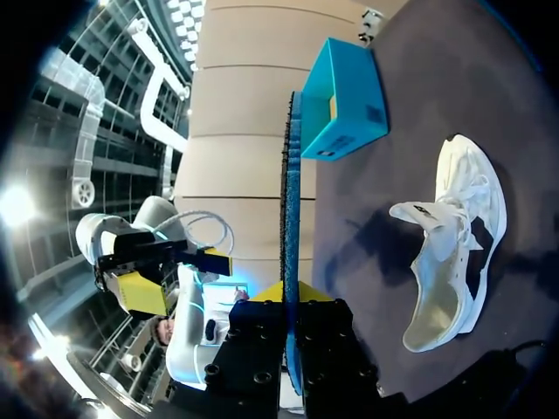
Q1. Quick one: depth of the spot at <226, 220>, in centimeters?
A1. 167 centimeters

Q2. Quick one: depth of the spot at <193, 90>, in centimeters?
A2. 142 centimeters

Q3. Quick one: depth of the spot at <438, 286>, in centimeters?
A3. 17 centimeters

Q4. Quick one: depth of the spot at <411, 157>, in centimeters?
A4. 30 centimeters

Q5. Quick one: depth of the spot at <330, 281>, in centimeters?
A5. 72 centimeters

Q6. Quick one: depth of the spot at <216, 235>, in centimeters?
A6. 170 centimeters

